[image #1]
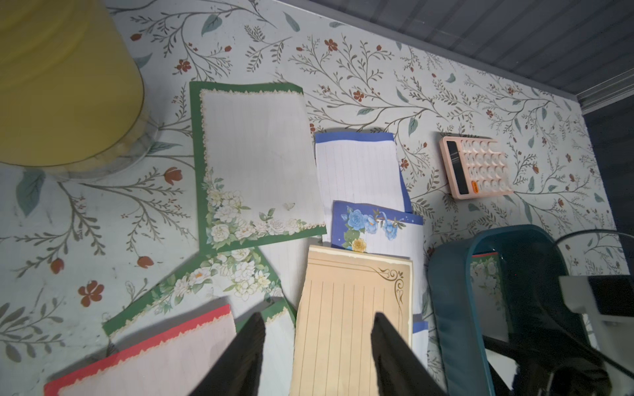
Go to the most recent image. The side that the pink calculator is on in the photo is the right.
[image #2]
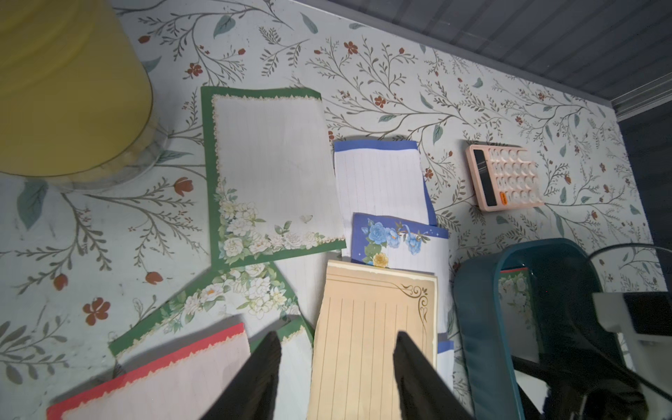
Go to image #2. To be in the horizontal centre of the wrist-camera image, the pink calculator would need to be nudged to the left.
